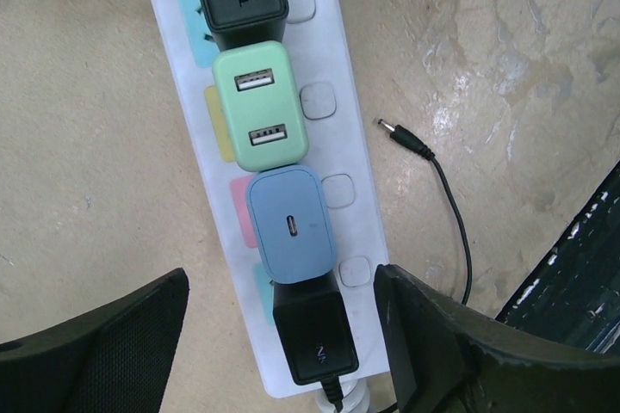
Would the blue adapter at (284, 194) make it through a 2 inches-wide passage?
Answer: Yep
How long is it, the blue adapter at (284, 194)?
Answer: 1.6 inches, roughly.
